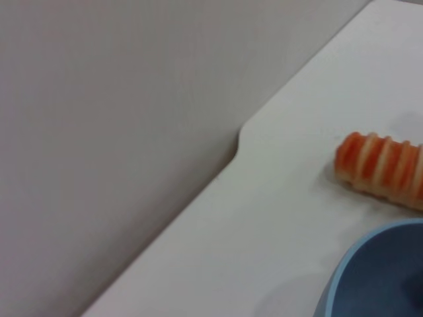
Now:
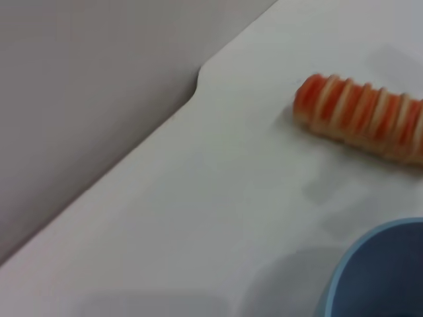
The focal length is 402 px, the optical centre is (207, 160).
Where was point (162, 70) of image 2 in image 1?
[206, 134]
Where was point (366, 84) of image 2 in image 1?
[405, 142]
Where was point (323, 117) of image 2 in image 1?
[365, 175]
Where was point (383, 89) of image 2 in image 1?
[421, 146]
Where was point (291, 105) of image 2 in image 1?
[331, 163]
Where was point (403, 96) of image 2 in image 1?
out of view
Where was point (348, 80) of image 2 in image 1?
[387, 138]
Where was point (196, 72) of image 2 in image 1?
[237, 132]
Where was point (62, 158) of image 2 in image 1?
[118, 221]
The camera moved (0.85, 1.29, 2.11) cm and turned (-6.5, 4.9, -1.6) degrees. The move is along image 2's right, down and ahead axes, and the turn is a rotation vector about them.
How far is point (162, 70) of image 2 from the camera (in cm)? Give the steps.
Match in image 1: (206, 134)
Lens distortion: small
Without the rotation = (206, 134) rotated by (6.5, -4.9, 1.6) degrees = (173, 87)
Shift in y = 87 - 70 = 17 px
Pixels from centre = 87 - 160 = -73 px
Depth = (focal length * move down - pixels from centre * move ahead) / shift = (402 * 1.29 - (-73) * 2.11) / 17 = (518.58 - (-154.03)) / 17 = 672.61 / 17 = 39.6 cm
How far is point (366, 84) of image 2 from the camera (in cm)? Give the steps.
Match in image 1: (405, 142)
Lens distortion: small
Without the rotation = (405, 142) rotated by (6.5, -4.9, 1.6) degrees = (367, 102)
Shift in y = 102 - 84 = 18 px
Pixels from centre = 102 - 160 = -58 px
Depth = (focal length * move down - pixels from centre * move ahead) / shift = (402 * 1.29 - (-58) * 2.11) / 18 = (518.58 - (-122.38)) / 18 = 640.96 / 18 = 35.6 cm
